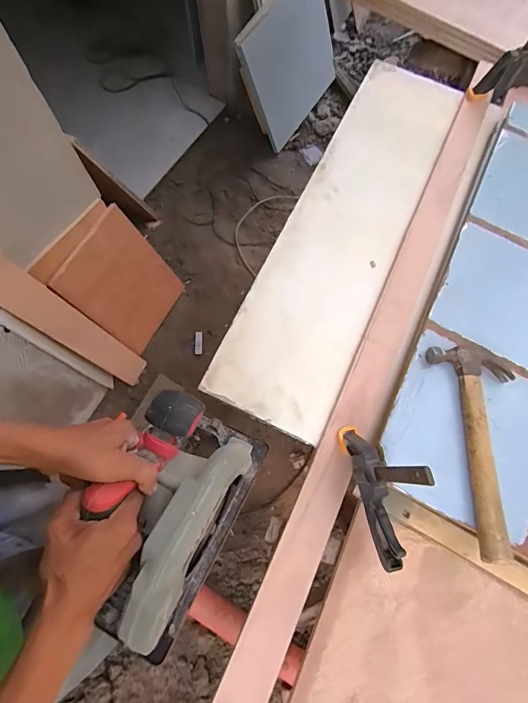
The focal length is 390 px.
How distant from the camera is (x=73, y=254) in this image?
1.050 meters

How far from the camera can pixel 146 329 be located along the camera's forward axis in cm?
128.2

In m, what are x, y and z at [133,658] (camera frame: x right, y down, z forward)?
(-0.353, 0.830, 1.053)

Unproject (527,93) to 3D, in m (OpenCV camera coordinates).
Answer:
(0.592, -0.580, 0.877)

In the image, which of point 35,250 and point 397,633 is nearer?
point 397,633

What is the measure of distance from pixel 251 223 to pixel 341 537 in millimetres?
1173

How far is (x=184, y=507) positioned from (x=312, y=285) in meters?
0.469

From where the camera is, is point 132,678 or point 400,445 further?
point 132,678

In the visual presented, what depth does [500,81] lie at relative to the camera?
2.653 ft

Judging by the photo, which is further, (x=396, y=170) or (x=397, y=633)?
(x=396, y=170)

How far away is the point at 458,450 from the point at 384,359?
0.178 m

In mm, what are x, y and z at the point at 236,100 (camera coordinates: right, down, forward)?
(-108, -974, 1514)

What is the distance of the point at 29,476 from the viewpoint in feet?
1.826

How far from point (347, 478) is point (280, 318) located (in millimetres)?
297

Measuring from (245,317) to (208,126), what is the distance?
3.955 ft

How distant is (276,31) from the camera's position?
4.077 feet

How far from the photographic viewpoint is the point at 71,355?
111.7cm

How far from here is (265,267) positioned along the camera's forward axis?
742 millimetres

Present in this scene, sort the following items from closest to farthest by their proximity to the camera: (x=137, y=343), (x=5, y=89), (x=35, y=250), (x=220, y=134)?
(x=5, y=89) < (x=35, y=250) < (x=137, y=343) < (x=220, y=134)

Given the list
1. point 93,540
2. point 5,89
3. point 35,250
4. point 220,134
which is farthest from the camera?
point 220,134

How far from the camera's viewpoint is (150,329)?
1.291 m

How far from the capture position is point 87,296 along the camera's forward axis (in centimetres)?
111.8

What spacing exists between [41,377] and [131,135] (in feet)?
3.446
